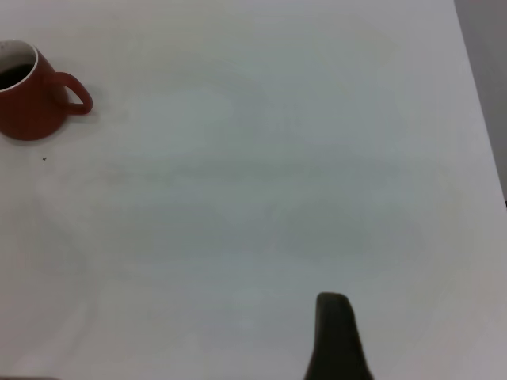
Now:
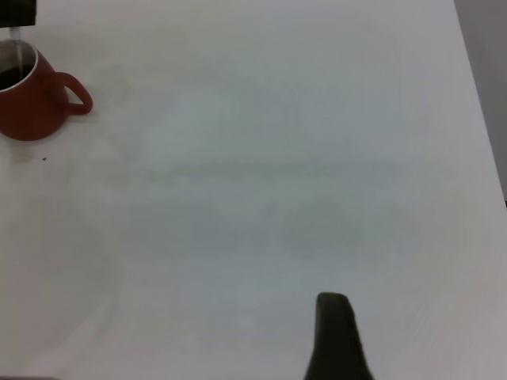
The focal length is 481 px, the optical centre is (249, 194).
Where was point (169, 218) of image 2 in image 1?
[169, 218]
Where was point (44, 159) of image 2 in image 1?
[44, 159]
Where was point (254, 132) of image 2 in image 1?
[254, 132]
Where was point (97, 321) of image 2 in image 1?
[97, 321]
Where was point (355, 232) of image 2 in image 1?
[355, 232]
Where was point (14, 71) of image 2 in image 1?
[14, 71]
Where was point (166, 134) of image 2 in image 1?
[166, 134]
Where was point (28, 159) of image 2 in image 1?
[27, 159]
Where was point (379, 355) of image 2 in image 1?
[379, 355]
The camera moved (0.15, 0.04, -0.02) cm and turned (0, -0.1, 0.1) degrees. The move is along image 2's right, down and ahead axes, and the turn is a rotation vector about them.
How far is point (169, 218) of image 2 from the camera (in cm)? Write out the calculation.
Same point in image 1: (169, 218)
Lens distortion: small
Corrected for the turn = (169, 218) rotated by (0, 0.1, -0.1) degrees = (170, 218)
Disparity in x = 170 - 169 = 1 px, too small to triangulate
Depth by eye ≈ 53.1 cm
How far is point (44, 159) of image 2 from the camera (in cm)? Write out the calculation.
Same point in image 1: (44, 159)
Lens distortion: small
Corrected for the turn = (44, 159) rotated by (0, 0.1, -0.1) degrees = (45, 159)
Disparity in x = 45 - 44 = 1 px, too small to triangulate
Depth by eye ≈ 57.2 cm
